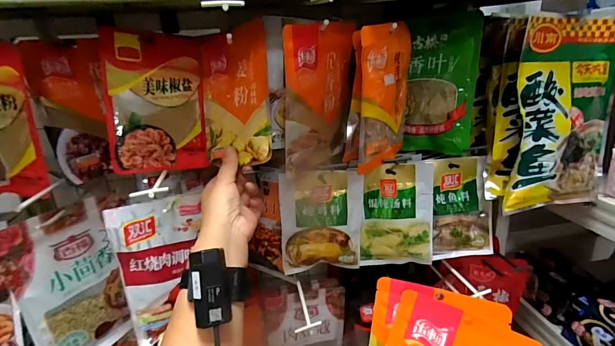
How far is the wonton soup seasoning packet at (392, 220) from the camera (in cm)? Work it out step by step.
Edge pixels: (398, 163), (397, 264)
Actual size ≈ 16.3 cm
Apparent size = √((398 - 397)² + (264 - 163)²) = 101 px
Focal length ≈ 340 px
Depth = focal length × actual size / apparent size = 340 × 16.3 / 101 = 54.9 cm
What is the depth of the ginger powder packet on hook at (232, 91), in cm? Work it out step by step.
Edge pixels: (241, 25), (249, 165)
Actual size ≈ 18.9 cm
Apparent size = √((249 - 241)² + (165 - 25)²) = 140 px
Depth = focal length × actual size / apparent size = 340 × 18.9 / 140 = 45.9 cm
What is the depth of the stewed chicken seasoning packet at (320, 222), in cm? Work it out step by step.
Edge pixels: (312, 170), (312, 267)
Actual size ≈ 15.4 cm
Apparent size = 267 - 170 = 97 px
Depth = focal length × actual size / apparent size = 340 × 15.4 / 97 = 54.0 cm
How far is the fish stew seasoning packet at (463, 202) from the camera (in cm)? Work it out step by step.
Edge pixels: (457, 157), (464, 256)
Actual size ≈ 16.2 cm
Apparent size = √((464 - 457)² + (256 - 157)²) = 99 px
Depth = focal length × actual size / apparent size = 340 × 16.2 / 99 = 55.6 cm
